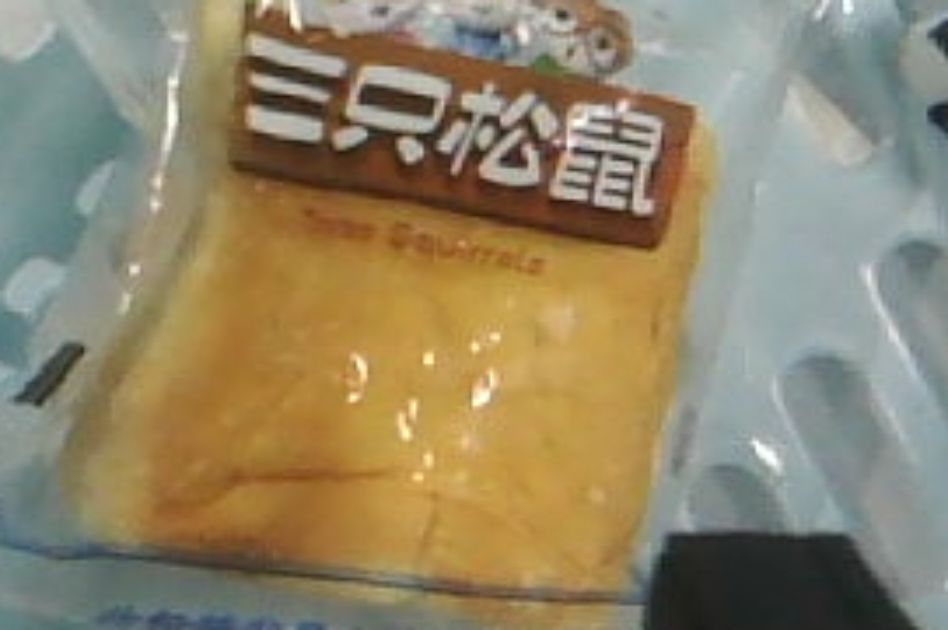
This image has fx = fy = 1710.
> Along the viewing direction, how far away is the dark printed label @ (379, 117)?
8 inches
